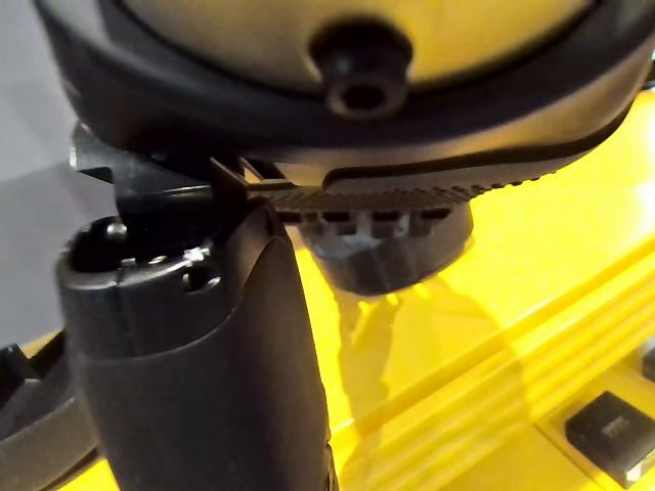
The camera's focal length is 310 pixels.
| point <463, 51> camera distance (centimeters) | 4.3 |
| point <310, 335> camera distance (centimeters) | 8.5 |
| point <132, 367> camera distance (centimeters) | 4.4 |
